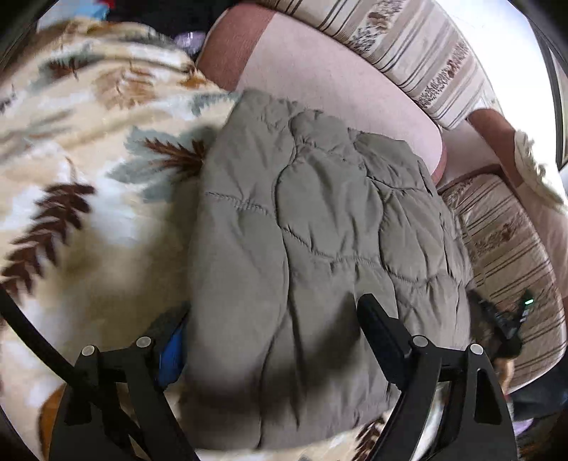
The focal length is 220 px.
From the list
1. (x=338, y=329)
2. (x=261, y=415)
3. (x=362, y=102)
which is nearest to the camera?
(x=261, y=415)

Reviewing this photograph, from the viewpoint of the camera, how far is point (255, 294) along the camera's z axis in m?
0.089

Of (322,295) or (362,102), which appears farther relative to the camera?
(362,102)

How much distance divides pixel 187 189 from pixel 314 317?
175 mm

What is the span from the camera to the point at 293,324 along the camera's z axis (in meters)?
0.091

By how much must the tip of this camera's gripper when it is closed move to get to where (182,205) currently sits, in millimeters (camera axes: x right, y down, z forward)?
(-95, -65, 60)

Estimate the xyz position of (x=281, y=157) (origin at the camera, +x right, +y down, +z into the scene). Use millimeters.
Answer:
(-1, -52, 136)

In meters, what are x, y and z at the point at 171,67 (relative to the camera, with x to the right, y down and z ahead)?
(-0.196, -0.299, 0.259)

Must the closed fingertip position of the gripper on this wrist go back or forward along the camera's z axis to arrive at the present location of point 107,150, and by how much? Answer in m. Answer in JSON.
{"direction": "forward", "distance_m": 0.030}

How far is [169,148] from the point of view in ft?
0.692

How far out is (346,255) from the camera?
4.57 inches

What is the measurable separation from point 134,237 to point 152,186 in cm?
5.7

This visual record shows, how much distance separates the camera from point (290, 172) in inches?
5.15

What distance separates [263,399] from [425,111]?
0.773 metres

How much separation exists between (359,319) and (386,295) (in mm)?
27

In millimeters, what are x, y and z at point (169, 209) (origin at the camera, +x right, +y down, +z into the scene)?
(-104, -26, 182)

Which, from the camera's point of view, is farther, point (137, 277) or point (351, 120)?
point (351, 120)

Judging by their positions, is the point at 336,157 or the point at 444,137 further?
the point at 444,137

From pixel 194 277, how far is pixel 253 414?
65 millimetres

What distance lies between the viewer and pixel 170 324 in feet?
0.251

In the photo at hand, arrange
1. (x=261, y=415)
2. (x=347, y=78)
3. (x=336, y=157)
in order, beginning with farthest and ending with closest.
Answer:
1. (x=347, y=78)
2. (x=336, y=157)
3. (x=261, y=415)

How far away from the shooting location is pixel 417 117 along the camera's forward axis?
0.467m

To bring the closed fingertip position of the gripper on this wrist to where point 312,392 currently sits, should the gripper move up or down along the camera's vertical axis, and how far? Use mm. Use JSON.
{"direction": "down", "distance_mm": 33}

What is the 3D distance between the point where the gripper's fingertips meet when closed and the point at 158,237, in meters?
0.116

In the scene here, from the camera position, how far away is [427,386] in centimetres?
4.4

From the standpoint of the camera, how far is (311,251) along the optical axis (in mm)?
110

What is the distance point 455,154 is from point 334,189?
830mm
